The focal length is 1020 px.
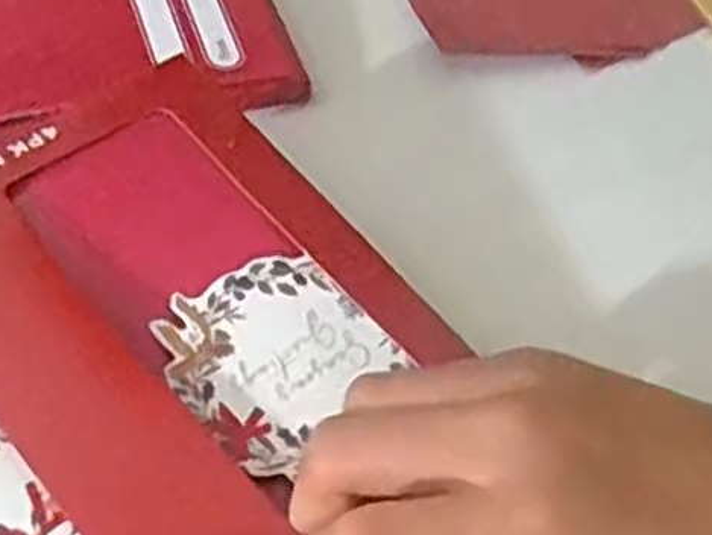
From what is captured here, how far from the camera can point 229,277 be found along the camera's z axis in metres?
0.293

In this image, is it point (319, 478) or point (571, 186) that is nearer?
point (319, 478)

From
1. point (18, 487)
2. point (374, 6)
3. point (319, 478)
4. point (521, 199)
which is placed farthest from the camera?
point (374, 6)

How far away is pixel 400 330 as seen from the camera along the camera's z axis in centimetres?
28.7

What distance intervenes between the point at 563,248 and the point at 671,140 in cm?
7.4

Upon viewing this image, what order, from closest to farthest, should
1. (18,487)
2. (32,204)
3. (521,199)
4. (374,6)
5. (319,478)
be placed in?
(319,478), (18,487), (32,204), (521,199), (374,6)

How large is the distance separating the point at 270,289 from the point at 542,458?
110 millimetres

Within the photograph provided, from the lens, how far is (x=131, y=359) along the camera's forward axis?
0.902 feet

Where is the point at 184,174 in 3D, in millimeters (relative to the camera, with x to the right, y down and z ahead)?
(-52, -28, 317)

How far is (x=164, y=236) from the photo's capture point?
30.4 cm

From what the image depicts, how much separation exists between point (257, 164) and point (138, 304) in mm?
63

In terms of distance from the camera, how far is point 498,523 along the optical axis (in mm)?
199

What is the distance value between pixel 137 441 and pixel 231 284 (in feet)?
0.184

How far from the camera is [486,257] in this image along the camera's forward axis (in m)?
0.351

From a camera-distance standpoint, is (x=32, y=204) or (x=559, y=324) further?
(x=559, y=324)

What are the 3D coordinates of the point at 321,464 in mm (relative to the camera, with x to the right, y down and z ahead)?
(-8, 44, 227)

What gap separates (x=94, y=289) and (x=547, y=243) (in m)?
0.157

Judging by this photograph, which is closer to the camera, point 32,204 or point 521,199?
point 32,204

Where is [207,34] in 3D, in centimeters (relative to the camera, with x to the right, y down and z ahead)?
(-5.8, -9.0, 41.1)

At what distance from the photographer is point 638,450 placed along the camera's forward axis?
0.220 metres

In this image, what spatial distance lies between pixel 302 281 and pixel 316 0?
0.192m

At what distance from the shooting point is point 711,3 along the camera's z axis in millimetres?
465

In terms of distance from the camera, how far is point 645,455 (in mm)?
219
